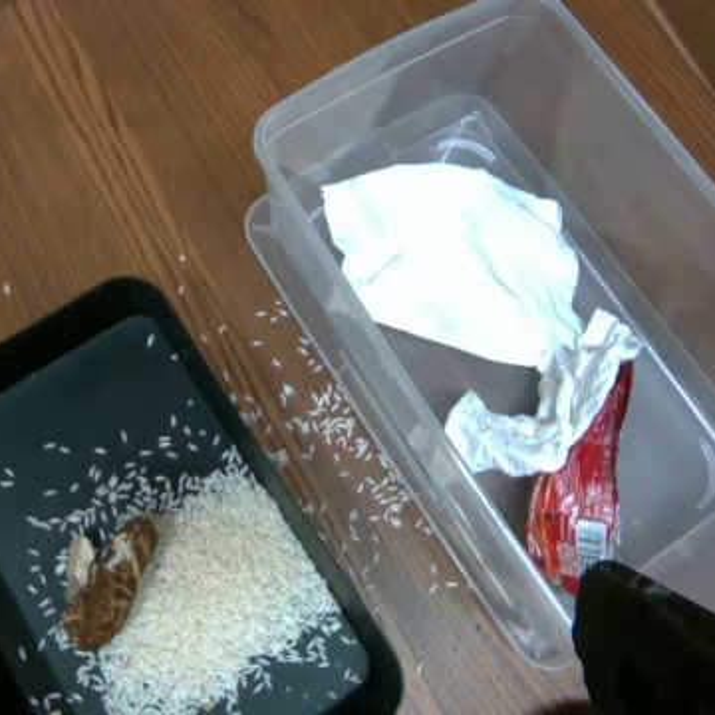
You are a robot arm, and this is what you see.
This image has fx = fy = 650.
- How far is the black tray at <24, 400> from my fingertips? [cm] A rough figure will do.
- It's 32 cm.
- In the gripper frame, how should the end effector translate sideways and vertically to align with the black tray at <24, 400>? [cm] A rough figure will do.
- You'd move 15 cm left and 12 cm down.
